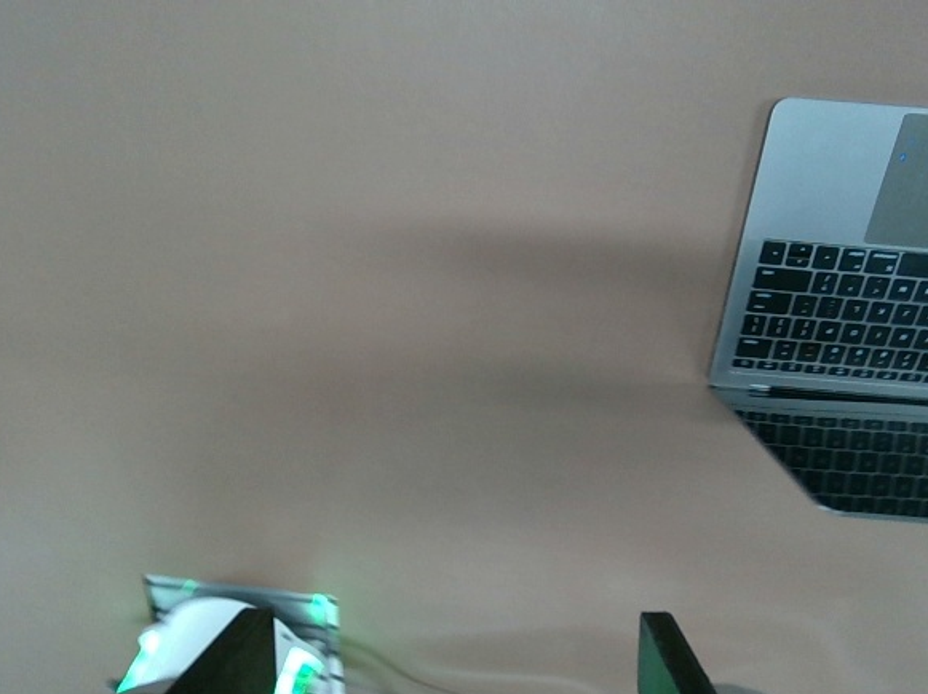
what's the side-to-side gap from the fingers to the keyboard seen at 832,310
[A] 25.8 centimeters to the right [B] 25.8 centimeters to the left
A
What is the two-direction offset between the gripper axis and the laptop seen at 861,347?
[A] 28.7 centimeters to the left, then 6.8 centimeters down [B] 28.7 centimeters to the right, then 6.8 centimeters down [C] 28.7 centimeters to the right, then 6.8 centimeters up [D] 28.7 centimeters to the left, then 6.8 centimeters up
C
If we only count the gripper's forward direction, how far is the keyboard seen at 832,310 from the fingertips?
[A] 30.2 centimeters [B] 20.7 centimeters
A
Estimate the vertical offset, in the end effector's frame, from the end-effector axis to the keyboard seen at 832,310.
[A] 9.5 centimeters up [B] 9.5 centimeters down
A
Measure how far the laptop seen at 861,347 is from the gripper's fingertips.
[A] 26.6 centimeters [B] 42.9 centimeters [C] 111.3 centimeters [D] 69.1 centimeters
B
